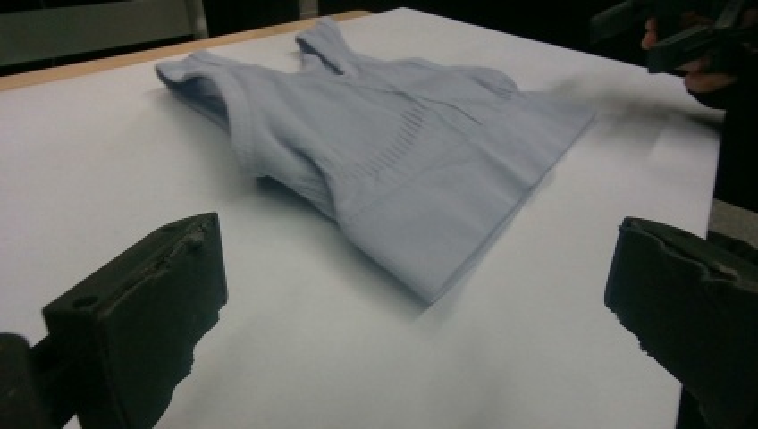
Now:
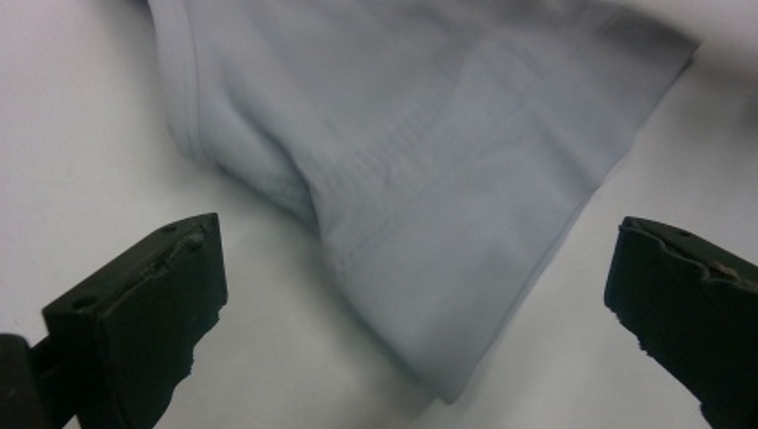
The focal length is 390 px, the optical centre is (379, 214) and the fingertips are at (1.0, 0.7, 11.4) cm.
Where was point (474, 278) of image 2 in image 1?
[443, 234]
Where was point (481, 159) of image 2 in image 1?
[442, 169]
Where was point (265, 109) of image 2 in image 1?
[295, 137]
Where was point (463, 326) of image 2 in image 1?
[437, 258]
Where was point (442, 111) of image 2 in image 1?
[412, 143]
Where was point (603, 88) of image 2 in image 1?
[526, 134]
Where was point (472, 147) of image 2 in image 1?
[435, 162]
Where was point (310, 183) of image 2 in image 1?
[326, 173]
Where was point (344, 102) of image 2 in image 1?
[345, 138]
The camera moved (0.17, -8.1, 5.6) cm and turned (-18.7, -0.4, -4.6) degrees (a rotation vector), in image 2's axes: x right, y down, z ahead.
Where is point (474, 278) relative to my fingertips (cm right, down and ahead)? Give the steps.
Same point in image 1: (443, 234)
Lens distortion: small
Corrected for the turn = (443, 234) rotated by (18.7, 0.4, 4.6) degrees = (452, 110)
Shift in y = 110 - 278 = -168 px
Pixels from centre = 110 - 214 = -104 px
Depth = (focal length · move down - pixels from centre · move ahead) / shift = (390 · (-8.1) - (-104) · 5.6) / (-168) = (-3159 - (-582.4)) / (-168) = -2576.6 / (-168) = 15.3 cm
Right of the camera = (x - centre x) · depth / focal length = (474 - 379) · 15.3 / 390 = 3.7 cm
Down from the camera = (y - centre y) · depth / focal length = (278 - 214) · 15.3 / 390 = 2.5 cm
From the fingertips = (right, down, depth) - fingertips = (3.7, 2.5, 15.3) - (1.0, 0.7, 11.4) = (2.7, 1.8, 3.9) cm
Would the fingertips close on that exact spot? no
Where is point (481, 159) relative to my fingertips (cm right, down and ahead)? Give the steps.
Same point in image 1: (442, 169)
Lens distortion: small
Corrected for the turn = (442, 169) rotated by (18.7, 0.4, 4.6) degrees = (460, 36)
Shift in y = 36 - 159 = -123 px
Pixels from centre = 36 - 214 = -178 px
Depth = (focal length · move down - pixels from centre · move ahead) / shift = (390 · (-8.1) - (-178) · 5.6) / (-123) = (-3159 - (-996.8)) / (-123) = -2162.2 / (-123) = 17.6 cm
Right of the camera = (x - centre x) · depth / focal length = (481 - 379) · 17.6 / 390 = 4.6 cm
Down from the camera = (y - centre y) · depth / focal length = (159 - 214) · 17.6 / 390 = -2.5 cm
From the fingertips = (right, down, depth) - fingertips = (4.6, -2.5, 17.6) - (1.0, 0.7, 11.4) = (3.6, -3.2, 6.2) cm
Would the fingertips close on that exact spot? no
